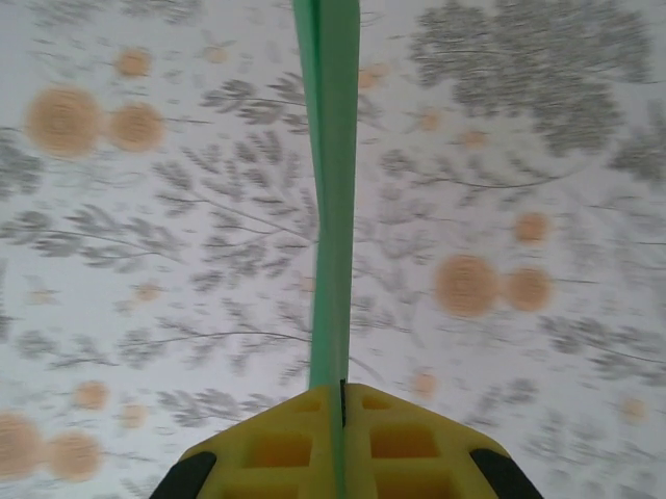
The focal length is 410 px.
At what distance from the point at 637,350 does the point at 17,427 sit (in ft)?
1.269

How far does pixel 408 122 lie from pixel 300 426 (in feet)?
0.710

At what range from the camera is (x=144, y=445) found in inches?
9.55

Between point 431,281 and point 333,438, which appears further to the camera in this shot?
point 431,281

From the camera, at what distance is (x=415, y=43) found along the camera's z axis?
9.84 inches

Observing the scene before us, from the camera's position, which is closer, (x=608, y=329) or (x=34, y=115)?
(x=34, y=115)

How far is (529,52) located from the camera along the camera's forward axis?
0.834 ft

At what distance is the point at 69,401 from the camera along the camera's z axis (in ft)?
0.787

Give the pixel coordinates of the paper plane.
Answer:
[331, 207]

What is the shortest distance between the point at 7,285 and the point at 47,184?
0.064 m

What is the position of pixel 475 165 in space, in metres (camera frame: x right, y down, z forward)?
(0.087, -0.052, 0.253)

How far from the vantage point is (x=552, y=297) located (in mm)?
256

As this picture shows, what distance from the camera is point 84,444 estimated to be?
0.790 ft

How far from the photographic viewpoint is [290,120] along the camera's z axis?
0.246 m

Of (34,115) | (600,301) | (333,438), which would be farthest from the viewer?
(600,301)

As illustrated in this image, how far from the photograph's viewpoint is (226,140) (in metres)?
0.244

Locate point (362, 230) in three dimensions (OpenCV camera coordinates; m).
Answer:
(0.016, -0.012, 0.249)

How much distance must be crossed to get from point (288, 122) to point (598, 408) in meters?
0.268
